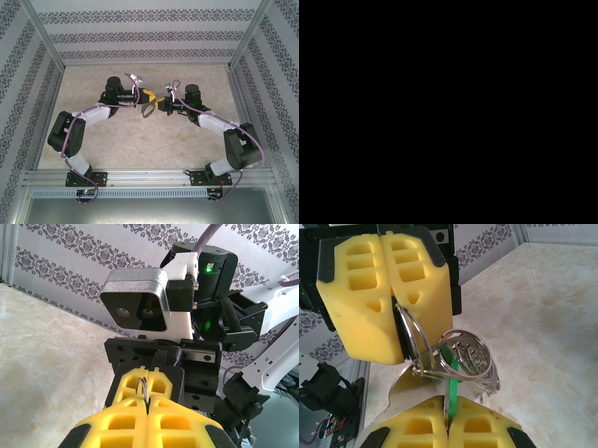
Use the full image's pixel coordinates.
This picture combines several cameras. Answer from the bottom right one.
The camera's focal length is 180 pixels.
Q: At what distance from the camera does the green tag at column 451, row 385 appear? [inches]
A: 2.9 inches
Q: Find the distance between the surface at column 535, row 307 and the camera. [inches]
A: 16.1 inches
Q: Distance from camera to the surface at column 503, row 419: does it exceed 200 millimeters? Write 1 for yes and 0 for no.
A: 0
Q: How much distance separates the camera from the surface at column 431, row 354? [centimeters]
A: 6.7 centimeters
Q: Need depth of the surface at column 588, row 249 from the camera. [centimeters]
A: 45.9 centimeters
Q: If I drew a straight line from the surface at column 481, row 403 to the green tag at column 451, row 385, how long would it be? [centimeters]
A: 25.0 centimeters
